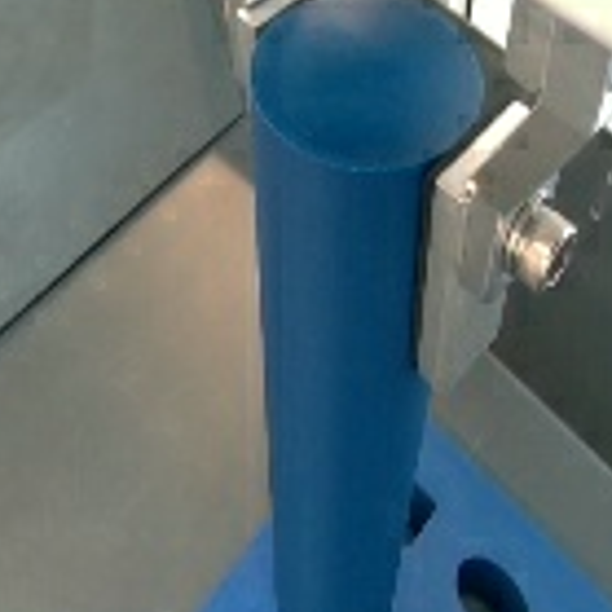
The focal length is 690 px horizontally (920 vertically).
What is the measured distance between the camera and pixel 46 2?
541 millimetres

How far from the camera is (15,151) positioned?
52.7cm

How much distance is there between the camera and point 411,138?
0.112 metres

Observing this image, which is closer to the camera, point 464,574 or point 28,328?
point 464,574

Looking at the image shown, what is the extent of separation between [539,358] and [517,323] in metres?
0.024

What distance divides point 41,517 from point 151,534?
7.5 centimetres

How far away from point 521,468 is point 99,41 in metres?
0.401

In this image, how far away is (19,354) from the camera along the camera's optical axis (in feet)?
1.687

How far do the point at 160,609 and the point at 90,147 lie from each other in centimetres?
27.8

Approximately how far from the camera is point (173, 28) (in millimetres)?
587

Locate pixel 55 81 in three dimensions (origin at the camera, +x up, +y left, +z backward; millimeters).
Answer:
(126, 189, -542)

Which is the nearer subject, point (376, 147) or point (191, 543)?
point (376, 147)

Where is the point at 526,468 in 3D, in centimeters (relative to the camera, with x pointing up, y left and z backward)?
(-8.4, -15.2, -46.1)

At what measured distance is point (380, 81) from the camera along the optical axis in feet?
0.389

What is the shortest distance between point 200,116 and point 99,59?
8.5cm

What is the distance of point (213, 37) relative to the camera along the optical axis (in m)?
0.602

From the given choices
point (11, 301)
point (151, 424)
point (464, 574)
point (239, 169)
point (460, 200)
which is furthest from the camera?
point (239, 169)

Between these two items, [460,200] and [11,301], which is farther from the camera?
[11,301]

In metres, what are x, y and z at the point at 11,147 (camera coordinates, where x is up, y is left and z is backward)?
(0.087, 0.217, -0.526)

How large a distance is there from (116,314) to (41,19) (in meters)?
0.174

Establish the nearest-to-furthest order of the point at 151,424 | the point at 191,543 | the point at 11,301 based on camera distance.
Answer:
1. the point at 191,543
2. the point at 151,424
3. the point at 11,301

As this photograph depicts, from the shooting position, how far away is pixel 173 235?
0.560m

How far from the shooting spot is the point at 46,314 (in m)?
0.529
